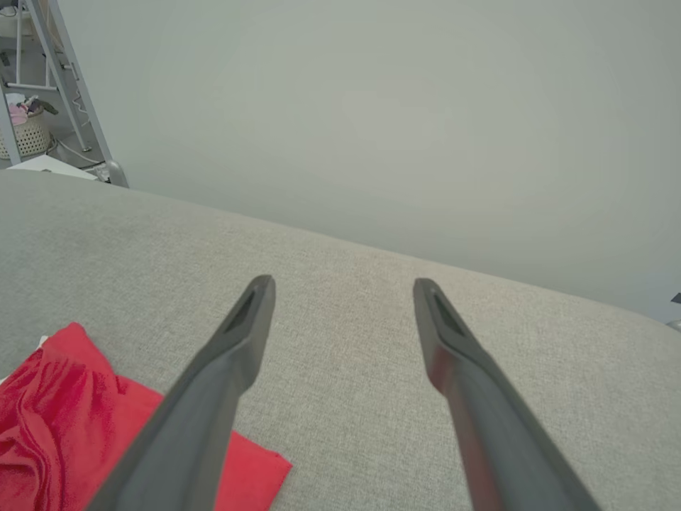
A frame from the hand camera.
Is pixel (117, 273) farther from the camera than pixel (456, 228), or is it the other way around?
Pixel (456, 228)
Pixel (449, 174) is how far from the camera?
21.6 inches
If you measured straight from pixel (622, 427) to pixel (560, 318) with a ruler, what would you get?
4.8 inches
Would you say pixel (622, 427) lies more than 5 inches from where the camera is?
Yes
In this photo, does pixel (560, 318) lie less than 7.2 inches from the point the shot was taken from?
No
